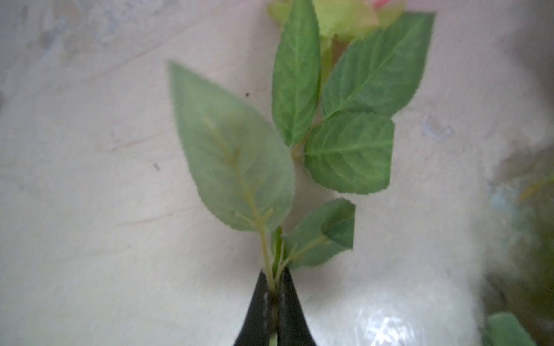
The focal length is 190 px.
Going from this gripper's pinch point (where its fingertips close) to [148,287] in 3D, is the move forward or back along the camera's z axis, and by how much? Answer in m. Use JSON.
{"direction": "forward", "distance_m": 0.018}

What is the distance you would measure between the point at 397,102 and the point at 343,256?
0.234ft

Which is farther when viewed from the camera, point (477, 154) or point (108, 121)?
point (108, 121)

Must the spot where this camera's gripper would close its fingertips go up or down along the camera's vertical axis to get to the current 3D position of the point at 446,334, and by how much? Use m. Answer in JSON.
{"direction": "down", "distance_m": 0.022}

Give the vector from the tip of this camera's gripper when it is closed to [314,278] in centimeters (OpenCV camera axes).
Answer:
(2.2, 0.1, 0.6)

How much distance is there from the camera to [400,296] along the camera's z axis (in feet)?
0.311

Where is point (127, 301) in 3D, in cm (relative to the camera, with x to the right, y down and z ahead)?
(-8.6, 7.2, 11.4)

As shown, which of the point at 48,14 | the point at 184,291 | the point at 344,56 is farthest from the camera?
the point at 48,14

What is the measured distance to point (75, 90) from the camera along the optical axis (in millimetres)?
125

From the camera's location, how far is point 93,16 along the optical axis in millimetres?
126

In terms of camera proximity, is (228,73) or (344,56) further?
(228,73)

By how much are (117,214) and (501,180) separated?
20.4 centimetres

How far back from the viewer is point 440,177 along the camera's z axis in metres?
0.095

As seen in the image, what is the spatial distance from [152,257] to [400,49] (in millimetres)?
155

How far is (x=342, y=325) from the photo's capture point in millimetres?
97

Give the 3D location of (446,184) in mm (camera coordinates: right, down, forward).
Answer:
(84, 6, 94)

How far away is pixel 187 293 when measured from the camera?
10.9 cm

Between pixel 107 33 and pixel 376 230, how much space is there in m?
0.194

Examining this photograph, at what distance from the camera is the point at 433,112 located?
0.316 feet

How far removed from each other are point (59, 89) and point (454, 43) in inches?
9.13

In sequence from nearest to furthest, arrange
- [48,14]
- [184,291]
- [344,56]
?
[344,56]
[184,291]
[48,14]

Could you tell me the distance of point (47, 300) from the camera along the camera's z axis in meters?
0.121

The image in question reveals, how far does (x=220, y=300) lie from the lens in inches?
4.19

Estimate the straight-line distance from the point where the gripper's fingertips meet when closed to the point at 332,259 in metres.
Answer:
0.032

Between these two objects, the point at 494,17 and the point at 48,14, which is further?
the point at 48,14

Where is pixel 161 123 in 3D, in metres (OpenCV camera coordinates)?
(-0.067, -0.026, 0.116)

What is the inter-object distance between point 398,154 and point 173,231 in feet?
0.417
